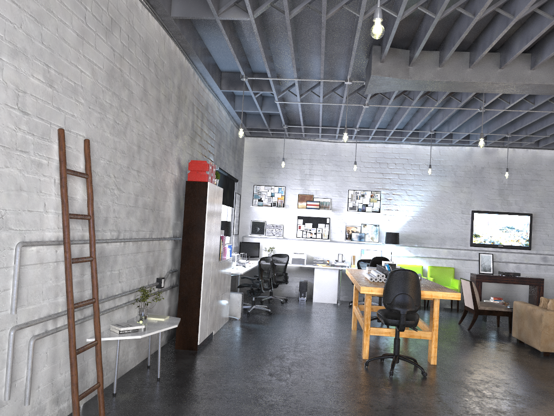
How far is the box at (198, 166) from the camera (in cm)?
597.9
